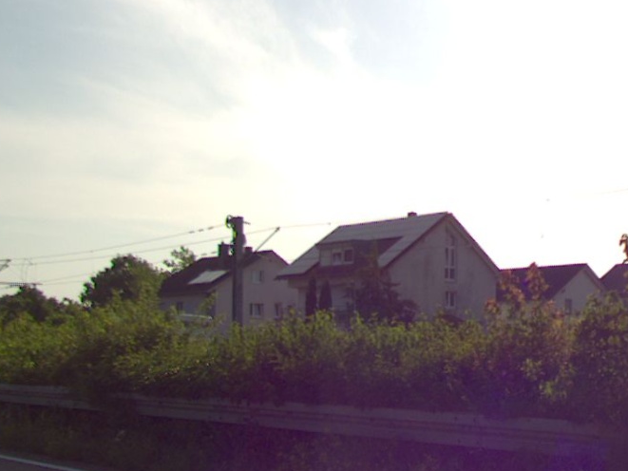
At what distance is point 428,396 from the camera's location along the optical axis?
27.5ft

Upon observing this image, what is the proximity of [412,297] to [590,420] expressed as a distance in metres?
56.1

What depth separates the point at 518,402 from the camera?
295 inches

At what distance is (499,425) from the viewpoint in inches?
300

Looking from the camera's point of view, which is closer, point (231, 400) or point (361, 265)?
point (231, 400)

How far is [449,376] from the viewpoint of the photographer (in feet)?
27.5

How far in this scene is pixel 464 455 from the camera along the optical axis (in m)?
8.19

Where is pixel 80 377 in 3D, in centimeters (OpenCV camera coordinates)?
(-297, 183, 1310)

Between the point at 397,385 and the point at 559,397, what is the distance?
1963 millimetres

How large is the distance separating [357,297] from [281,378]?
152 ft

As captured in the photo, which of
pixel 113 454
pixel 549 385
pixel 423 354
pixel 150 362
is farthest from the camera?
pixel 150 362

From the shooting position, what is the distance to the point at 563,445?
23.0ft

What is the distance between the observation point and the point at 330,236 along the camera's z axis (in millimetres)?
73057

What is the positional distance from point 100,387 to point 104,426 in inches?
26.0

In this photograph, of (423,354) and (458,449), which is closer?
(458,449)

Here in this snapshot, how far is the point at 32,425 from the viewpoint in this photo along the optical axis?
14.8 m

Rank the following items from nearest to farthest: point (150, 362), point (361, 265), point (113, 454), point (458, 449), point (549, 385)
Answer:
1. point (549, 385)
2. point (458, 449)
3. point (113, 454)
4. point (150, 362)
5. point (361, 265)

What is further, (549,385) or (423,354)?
(423,354)

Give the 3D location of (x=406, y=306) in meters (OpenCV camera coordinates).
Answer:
(5.56, 4.11, 57.01)

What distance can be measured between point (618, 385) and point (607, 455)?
0.53 meters

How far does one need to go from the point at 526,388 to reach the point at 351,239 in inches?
2438

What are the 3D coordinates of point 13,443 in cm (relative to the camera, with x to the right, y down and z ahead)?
(-401, 281, 1386)

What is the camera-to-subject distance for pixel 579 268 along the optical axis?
74.1 meters
